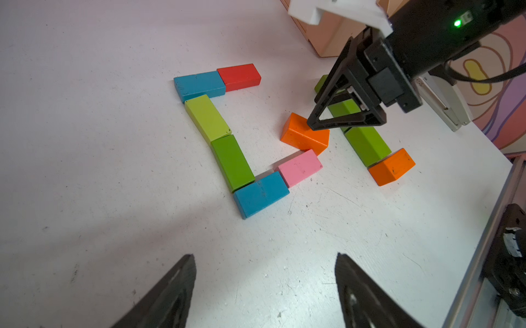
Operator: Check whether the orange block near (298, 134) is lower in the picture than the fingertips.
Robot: No.
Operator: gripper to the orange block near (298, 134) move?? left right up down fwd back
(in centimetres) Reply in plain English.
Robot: Expressed in the hand's own frame, the displacement to the orange block near (298, 134) is 4.6cm to the right, 0.8cm up and 16.7cm forward.
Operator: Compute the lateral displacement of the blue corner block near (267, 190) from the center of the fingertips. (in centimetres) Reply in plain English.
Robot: The side offset from the fingertips to the blue corner block near (267, 190) works out to 0.4cm to the right.
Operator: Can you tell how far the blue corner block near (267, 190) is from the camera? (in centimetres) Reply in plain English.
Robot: The distance from the camera to the blue corner block near (267, 190) is 20.8cm.
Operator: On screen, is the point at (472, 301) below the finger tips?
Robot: Yes.
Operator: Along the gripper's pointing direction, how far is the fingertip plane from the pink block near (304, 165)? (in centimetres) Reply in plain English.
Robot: Along where the gripper points, the separation between its tips and the pink block near (304, 165) is 14.7cm.
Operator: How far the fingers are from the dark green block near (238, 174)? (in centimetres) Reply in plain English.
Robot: The distance separating the dark green block near (238, 174) from the fingertips is 12.1cm.
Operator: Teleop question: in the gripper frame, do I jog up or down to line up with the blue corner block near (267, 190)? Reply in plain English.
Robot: To aim directly at the blue corner block near (267, 190), the end effector must shift, in its own frame, down.
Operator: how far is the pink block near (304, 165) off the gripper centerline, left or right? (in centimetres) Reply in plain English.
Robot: The TCP must translate sideways to align with the pink block near (304, 165), by 5.2cm to the right.
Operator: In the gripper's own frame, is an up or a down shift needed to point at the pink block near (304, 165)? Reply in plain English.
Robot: In gripper coordinates, the vertical direction toward the pink block near (304, 165) is down.
